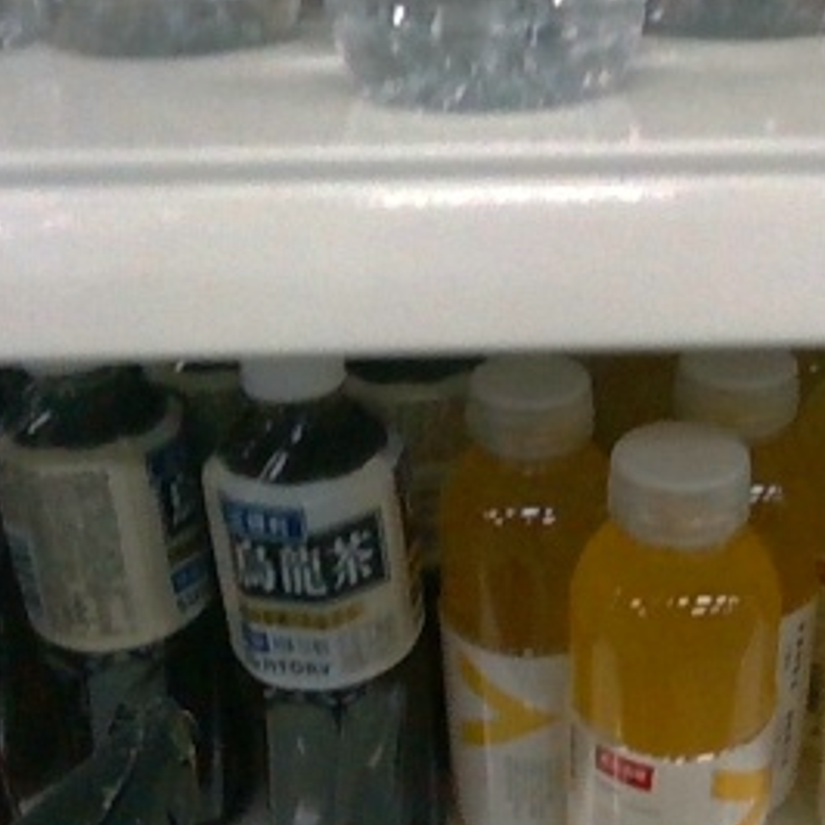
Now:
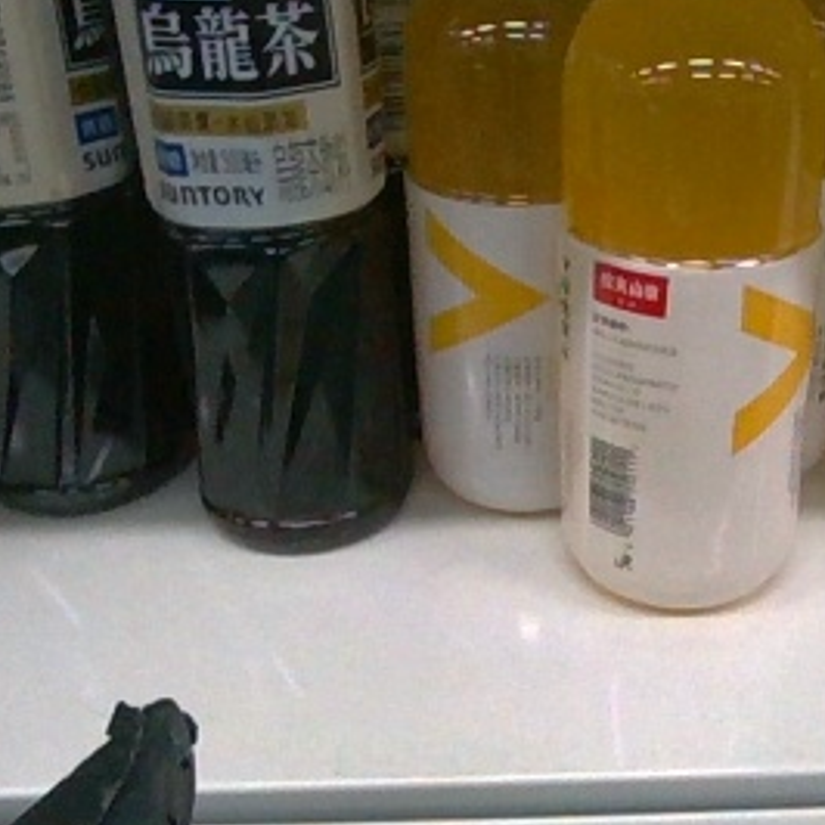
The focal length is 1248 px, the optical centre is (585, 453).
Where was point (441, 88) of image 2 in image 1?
[471, 569]
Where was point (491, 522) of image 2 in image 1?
out of view
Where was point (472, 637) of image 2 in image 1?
out of view
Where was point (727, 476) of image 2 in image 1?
out of view
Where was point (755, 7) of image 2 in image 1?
[720, 569]
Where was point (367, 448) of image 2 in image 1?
out of view
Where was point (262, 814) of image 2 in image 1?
out of view
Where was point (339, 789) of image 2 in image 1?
out of view
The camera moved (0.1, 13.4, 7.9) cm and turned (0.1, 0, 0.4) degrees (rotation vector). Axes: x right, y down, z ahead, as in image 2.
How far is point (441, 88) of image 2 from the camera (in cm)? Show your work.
Match in image 1: (471, 569)
Lens distortion: small
Corrected for the turn = (471, 569) rotated by (-0.1, 0, -0.4) degrees = (472, 572)
Disparity in y = 572 - 88 = 484 px
Pixels from centre = 572 - 453 = 119 px
Depth = (focal length * move down - pixels from centre * move ahead) / disparity = (1248 * 13.4 - 119 * 7.9) / 484 = (16723.2 - 940.1) / 484 = 15783.1 / 484 = 32.6 cm
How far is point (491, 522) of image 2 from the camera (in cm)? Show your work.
Match in image 1: out of view, so can't triangulate
Depth ~ 37.4 cm
